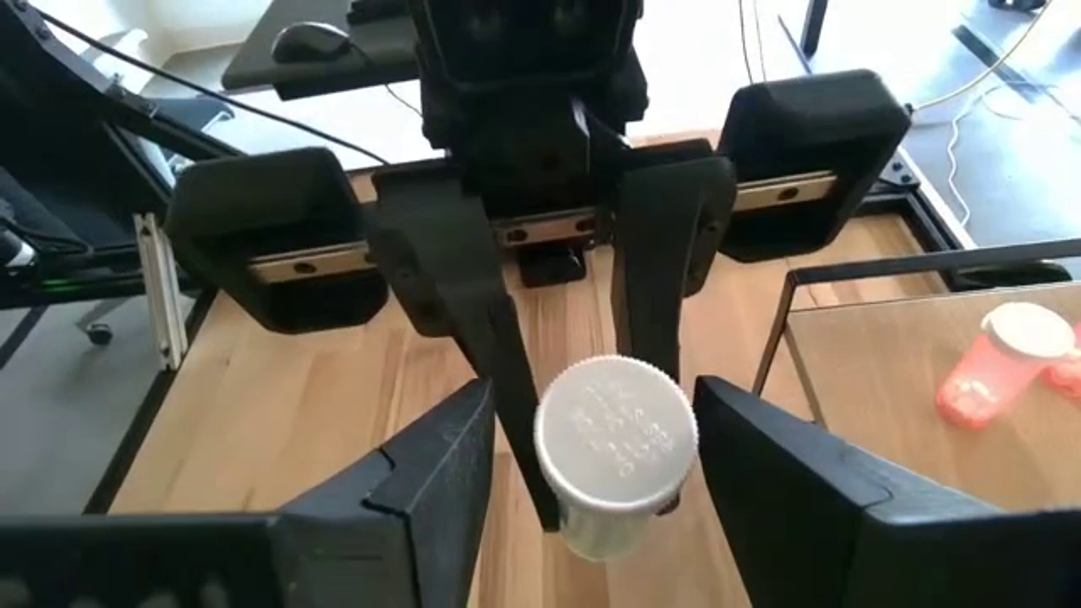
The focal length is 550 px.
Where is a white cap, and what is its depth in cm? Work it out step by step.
Pixel: (617, 429)
Edges: (534, 435), (696, 435)
Size in the image = 696 − 534 = 162 px
True size ≈ 2.6 cm
Distance from the camera = focal length × true size ÷ size in the image = 550 × 2.6 ÷ 162 = 8.8 cm
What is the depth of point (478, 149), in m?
0.14
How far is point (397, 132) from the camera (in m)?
0.74
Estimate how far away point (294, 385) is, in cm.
49.5
